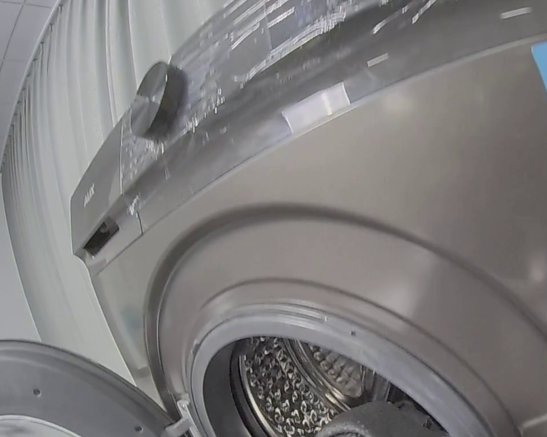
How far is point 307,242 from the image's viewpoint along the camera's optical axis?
180 millimetres

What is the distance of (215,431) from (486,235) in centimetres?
34.6

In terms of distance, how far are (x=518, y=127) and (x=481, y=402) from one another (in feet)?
0.501

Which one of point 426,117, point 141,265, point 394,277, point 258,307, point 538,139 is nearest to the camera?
point 538,139

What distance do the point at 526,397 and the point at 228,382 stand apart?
0.311 meters

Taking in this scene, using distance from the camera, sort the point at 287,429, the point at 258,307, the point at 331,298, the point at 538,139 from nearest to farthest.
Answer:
the point at 538,139, the point at 331,298, the point at 258,307, the point at 287,429

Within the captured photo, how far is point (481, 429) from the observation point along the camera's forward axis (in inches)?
4.61

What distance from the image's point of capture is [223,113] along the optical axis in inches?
7.45

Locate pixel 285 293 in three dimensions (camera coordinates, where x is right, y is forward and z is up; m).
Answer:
(0.007, 0.201, -0.051)

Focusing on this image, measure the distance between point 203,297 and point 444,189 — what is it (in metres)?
0.214

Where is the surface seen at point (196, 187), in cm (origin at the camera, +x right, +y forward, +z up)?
(-5.5, 22.1, 2.2)

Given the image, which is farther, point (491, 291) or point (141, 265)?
point (141, 265)

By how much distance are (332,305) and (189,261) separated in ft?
0.455

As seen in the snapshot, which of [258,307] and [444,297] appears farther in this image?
[258,307]

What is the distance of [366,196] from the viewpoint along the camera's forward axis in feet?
0.476

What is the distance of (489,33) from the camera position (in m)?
0.099

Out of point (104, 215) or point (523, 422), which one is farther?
point (104, 215)

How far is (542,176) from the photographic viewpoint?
3.63 inches

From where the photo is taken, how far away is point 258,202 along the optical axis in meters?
0.188

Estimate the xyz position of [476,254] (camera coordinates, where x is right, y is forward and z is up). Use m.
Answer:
(0.092, 0.114, -0.014)

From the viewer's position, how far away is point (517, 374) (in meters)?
0.105

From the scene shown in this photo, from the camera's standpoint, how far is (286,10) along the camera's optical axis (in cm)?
15.8

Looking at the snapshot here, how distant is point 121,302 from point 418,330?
33.4 cm
